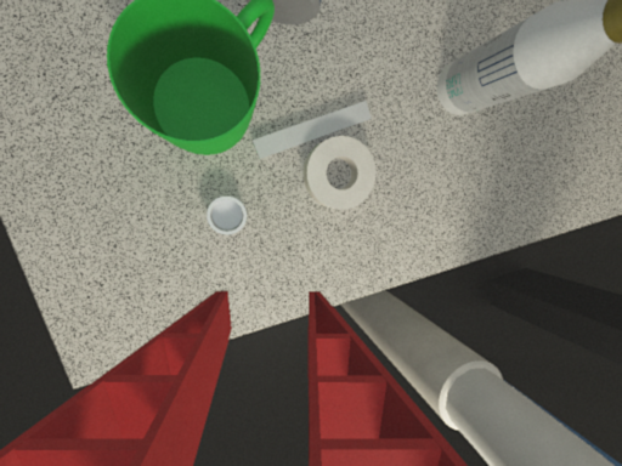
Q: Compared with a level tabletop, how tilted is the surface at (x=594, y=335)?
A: 90 deg
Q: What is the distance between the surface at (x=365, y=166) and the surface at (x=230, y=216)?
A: 0.14 m
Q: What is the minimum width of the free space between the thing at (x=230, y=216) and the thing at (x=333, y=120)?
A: 0.04 m
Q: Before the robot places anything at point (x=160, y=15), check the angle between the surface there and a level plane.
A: 90 deg
